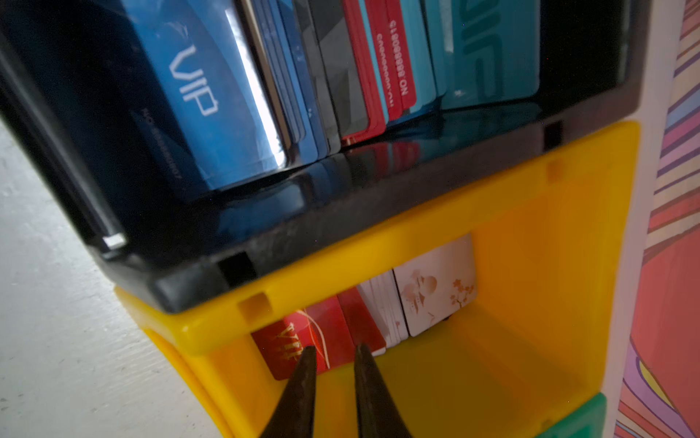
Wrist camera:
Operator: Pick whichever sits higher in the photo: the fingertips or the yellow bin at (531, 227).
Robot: The yellow bin at (531, 227).
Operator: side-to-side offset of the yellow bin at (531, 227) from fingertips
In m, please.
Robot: Right: 0.09 meters.
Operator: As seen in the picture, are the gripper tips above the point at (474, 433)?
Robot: Yes.
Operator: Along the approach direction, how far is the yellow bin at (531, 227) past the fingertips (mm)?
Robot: 34 millimeters.
